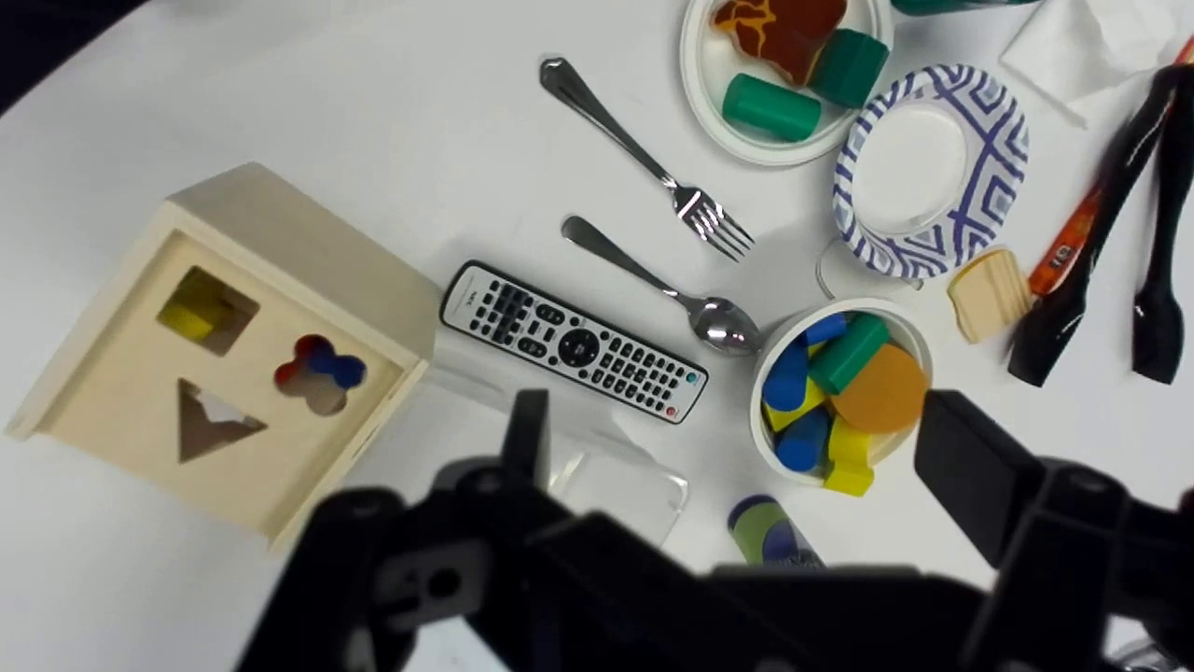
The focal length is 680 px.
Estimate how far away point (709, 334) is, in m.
0.51
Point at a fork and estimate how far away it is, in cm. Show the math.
Location: (702, 213)
Edges: (541, 62), (743, 253)
Size in the image = √((743 − 541)² + (253 − 62)²) = 278 px
Actual size ≈ 19.3 cm
Depth = focal length × actual size ÷ size in the image = 680 × 19.3 ÷ 278 = 47.2 cm
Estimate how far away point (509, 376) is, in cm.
50.7
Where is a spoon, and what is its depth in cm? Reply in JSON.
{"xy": [719, 320], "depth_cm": 51.2}
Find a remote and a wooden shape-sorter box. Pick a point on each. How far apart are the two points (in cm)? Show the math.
Remote: pixel (507, 314), depth ≈ 46.6 cm
Wooden shape-sorter box: pixel (242, 357), depth ≈ 33.9 cm
Difference in the image plane ≈ 11.7 cm
Depth difference = 46.6 − 33.9 = 12.7 cm
Total distance = √(difference in the image plane² + depth difference²) = √(11.7² + 12.7²) = 17.3 cm
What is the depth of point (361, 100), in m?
0.42
